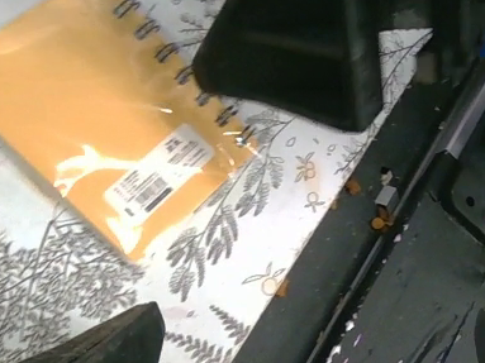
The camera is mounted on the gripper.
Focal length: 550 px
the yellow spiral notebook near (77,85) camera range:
228mm
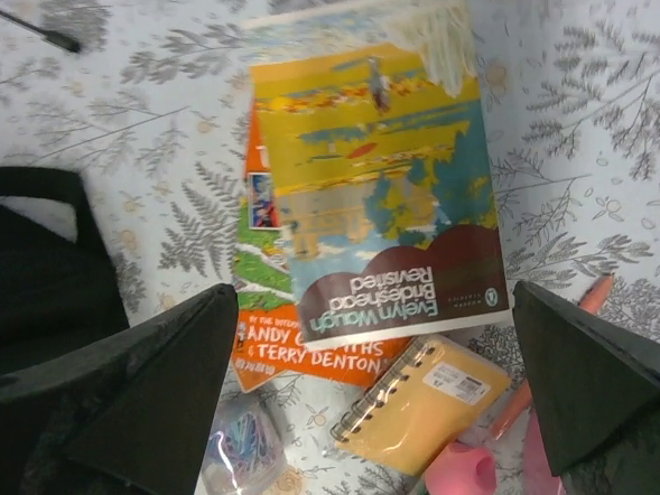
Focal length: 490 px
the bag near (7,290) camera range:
295mm
